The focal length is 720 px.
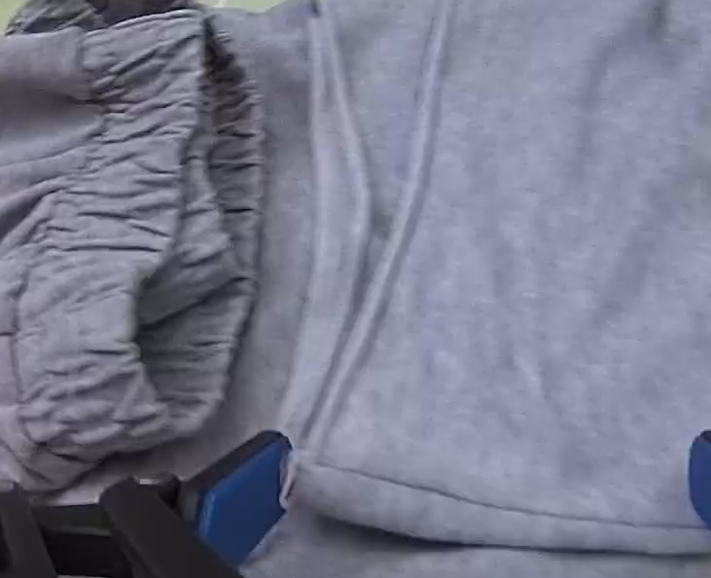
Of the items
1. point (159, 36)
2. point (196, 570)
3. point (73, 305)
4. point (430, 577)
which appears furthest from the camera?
point (159, 36)

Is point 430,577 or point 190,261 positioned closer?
point 430,577

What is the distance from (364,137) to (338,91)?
0.067 feet

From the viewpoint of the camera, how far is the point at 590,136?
0.213m

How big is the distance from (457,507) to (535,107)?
0.131 m

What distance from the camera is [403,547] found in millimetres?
156

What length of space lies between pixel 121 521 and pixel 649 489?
119 mm

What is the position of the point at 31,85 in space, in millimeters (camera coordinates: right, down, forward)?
(-107, -63, 212)

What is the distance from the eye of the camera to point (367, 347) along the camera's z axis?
18.6 centimetres

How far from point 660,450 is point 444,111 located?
124 mm

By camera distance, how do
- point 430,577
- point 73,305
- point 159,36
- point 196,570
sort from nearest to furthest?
point 196,570 → point 430,577 → point 73,305 → point 159,36

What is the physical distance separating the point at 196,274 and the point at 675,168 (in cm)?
14.1

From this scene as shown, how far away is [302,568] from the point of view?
0.160 metres

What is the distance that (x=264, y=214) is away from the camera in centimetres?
21.1

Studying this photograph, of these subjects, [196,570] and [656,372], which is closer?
[196,570]

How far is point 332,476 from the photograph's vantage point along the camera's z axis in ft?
0.522

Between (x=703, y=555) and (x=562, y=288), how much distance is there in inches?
3.08

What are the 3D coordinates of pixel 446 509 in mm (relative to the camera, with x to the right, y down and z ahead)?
(19, 48, 154)

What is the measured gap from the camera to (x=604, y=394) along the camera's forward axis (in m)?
0.168

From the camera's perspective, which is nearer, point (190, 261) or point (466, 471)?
point (466, 471)

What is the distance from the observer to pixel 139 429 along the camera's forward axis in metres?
0.164

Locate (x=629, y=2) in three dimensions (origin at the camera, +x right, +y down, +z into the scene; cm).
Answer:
(9.8, -10.6, 23.9)

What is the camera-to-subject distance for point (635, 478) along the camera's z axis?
153 mm
